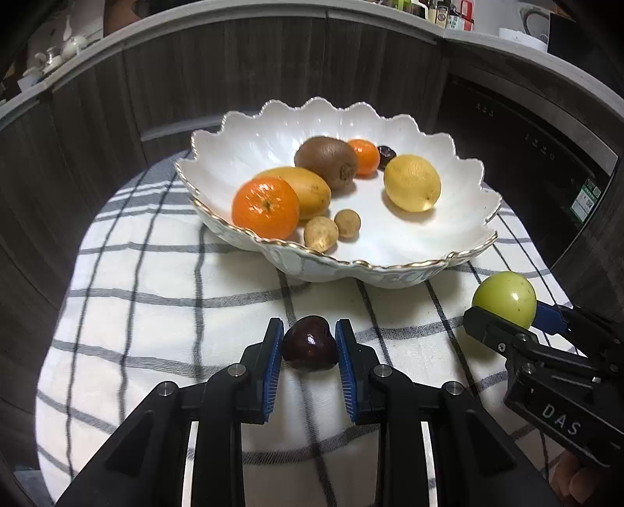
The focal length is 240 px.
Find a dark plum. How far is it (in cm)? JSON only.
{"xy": [308, 345], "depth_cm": 10.4}
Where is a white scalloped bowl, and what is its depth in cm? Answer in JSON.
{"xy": [399, 249], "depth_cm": 18.8}
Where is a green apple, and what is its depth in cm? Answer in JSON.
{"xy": [506, 295], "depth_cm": 10.6}
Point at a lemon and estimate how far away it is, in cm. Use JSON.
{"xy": [412, 183], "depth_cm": 18.5}
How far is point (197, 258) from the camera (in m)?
0.179
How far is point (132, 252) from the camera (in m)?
0.178
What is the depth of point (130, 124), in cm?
49.8
